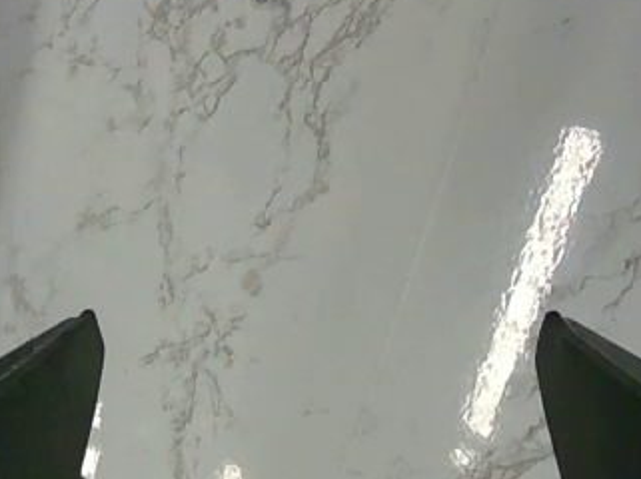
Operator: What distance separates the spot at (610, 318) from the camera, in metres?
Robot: 0.280 metres
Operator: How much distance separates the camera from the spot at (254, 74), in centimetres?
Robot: 37.5 centimetres
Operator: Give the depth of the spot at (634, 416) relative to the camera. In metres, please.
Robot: 0.103 metres
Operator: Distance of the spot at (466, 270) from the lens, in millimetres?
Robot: 313 millimetres
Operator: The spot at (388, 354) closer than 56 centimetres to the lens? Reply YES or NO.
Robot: YES
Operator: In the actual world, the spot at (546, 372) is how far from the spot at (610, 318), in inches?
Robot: 5.8 inches
